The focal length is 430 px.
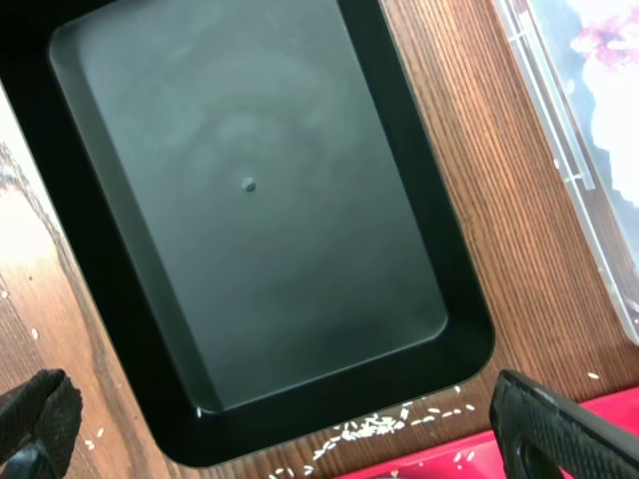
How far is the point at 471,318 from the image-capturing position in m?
0.24

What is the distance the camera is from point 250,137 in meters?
0.25

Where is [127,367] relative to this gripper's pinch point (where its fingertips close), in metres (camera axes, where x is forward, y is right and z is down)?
(0.130, -0.096, 0.036)

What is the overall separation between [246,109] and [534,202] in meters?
0.18

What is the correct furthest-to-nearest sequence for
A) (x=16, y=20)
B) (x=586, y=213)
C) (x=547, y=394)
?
(x=586, y=213), (x=16, y=20), (x=547, y=394)

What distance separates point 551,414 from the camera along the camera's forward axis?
0.255 feet

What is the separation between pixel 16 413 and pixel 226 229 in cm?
18.8

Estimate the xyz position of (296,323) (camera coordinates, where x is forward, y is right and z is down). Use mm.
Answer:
(263, -15, 51)

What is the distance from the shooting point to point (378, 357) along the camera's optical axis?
10.50 inches

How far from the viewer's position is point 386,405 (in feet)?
0.75

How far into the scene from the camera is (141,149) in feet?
0.82

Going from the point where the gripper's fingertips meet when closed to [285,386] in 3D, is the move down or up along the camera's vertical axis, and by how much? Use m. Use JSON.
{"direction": "down", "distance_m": 0.057}

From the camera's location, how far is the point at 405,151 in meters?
0.24

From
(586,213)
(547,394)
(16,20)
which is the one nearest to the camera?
(547,394)

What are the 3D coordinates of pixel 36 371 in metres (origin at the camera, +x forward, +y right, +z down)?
(0.263, -0.182, 0.086)

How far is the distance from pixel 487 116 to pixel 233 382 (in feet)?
0.72

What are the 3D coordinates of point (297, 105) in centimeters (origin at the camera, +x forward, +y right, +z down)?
(24.9, -1.3, -7.7)

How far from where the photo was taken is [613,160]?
9.82 inches

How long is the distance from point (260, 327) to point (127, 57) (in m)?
0.18

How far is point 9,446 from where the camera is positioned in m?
0.07

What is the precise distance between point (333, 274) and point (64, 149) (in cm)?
17.1

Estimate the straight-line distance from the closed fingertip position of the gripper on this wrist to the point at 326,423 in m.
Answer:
0.15

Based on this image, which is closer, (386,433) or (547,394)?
(547,394)

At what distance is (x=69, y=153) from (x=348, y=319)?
190 mm

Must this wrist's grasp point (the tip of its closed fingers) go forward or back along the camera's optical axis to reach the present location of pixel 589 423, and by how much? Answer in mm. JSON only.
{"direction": "back", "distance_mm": 23}

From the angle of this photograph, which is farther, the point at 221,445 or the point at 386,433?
the point at 386,433

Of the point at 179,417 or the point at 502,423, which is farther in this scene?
the point at 179,417
